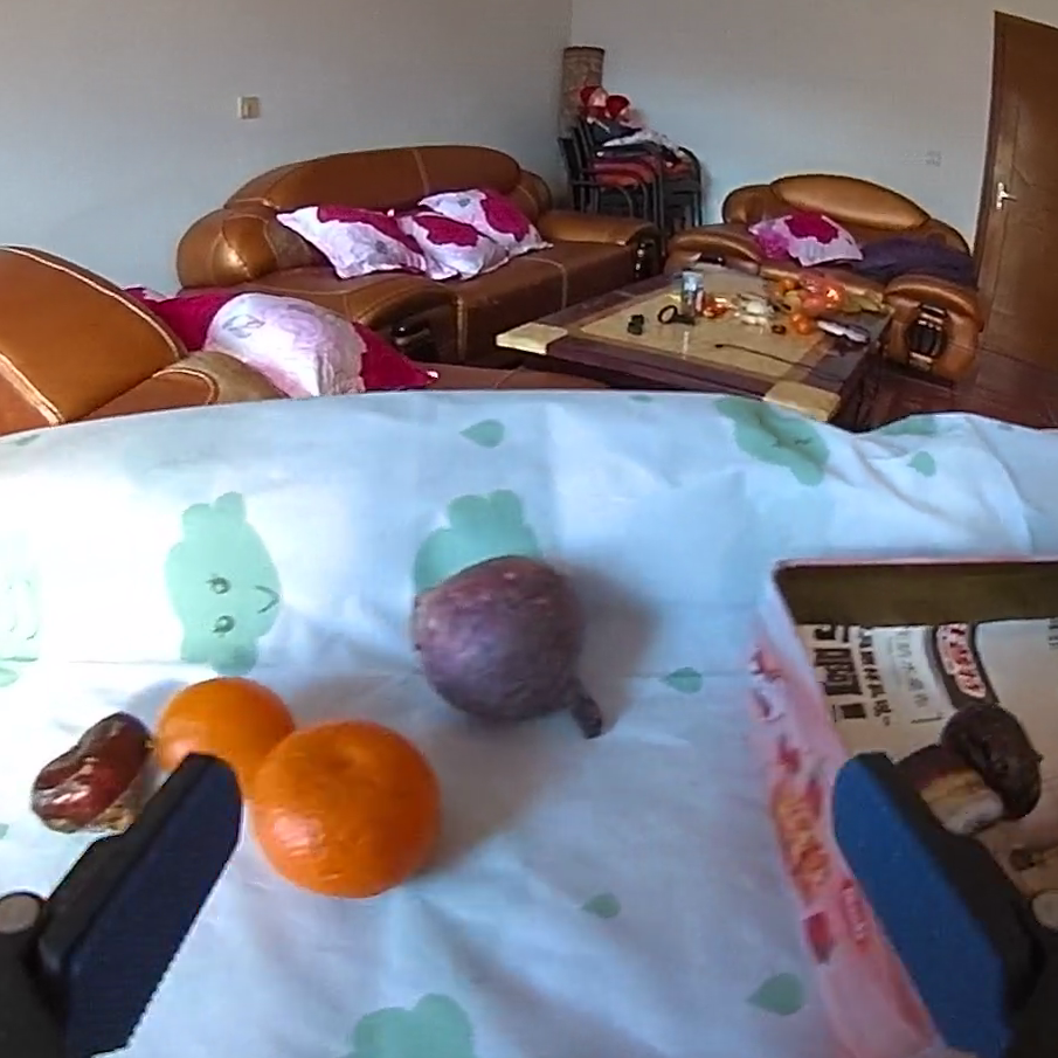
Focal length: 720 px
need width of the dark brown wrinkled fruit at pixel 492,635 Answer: Best guess: 0.046 meters.
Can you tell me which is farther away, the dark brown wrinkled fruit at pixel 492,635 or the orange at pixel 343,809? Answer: That would be the dark brown wrinkled fruit.
